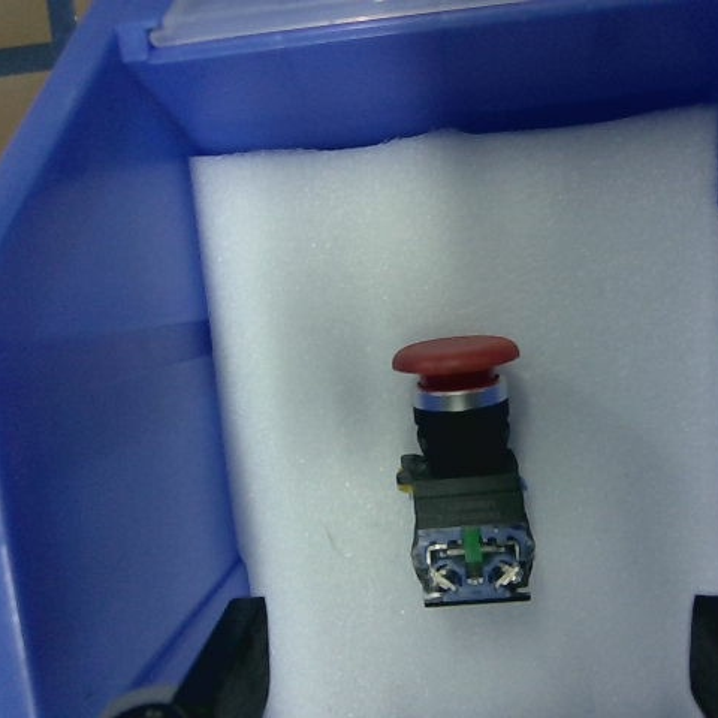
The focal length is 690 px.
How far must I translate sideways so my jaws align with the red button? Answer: Left: 0.6 cm.
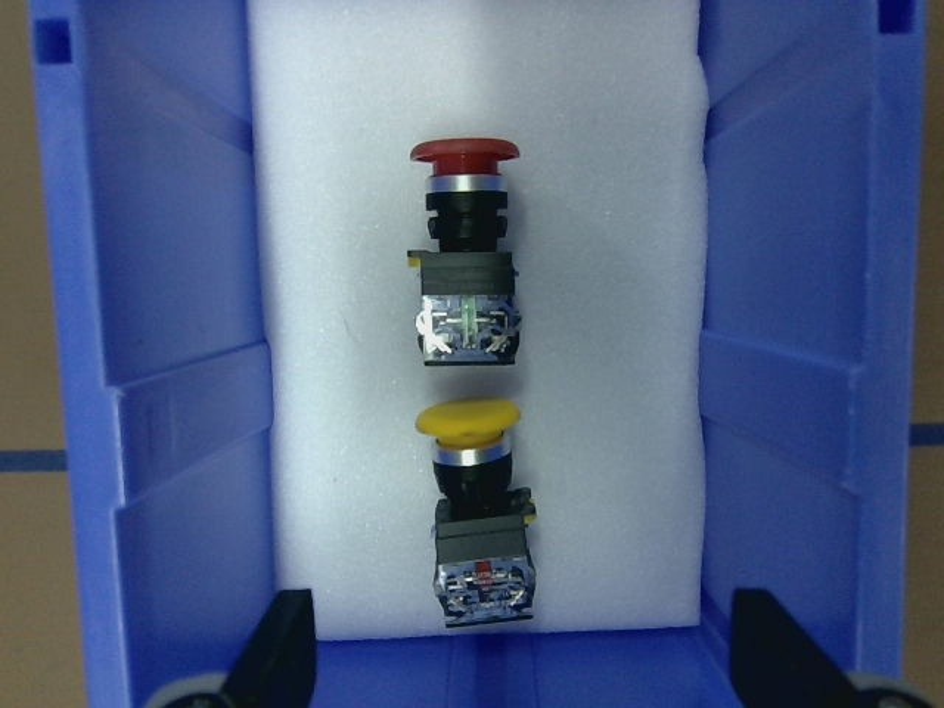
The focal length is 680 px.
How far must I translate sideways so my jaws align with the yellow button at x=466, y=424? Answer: Left: 1.6 cm.
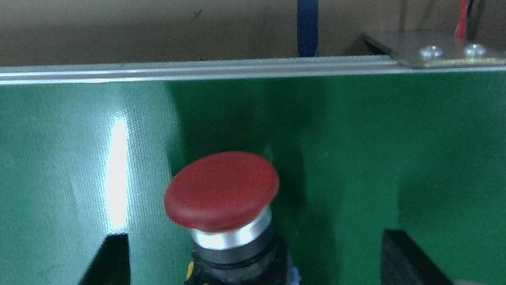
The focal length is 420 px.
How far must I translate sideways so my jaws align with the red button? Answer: Left: 1.2 cm.
